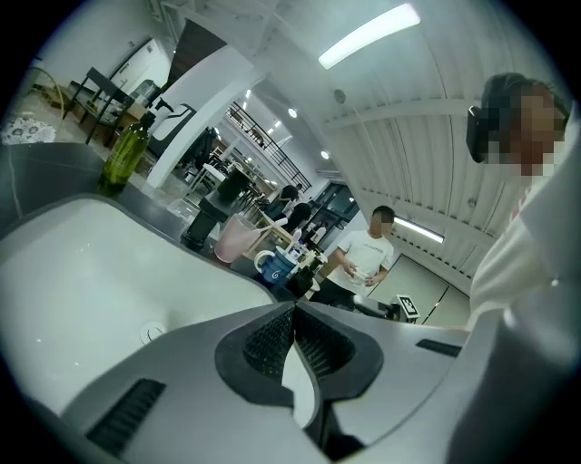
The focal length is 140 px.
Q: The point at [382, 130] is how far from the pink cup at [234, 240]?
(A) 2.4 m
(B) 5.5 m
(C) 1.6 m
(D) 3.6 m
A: A
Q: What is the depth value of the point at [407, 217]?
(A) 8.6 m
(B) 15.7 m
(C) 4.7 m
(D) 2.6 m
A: D
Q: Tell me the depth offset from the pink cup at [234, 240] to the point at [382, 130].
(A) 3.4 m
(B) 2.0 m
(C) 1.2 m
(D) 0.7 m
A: C
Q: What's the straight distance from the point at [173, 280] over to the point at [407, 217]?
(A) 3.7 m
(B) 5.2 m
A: A
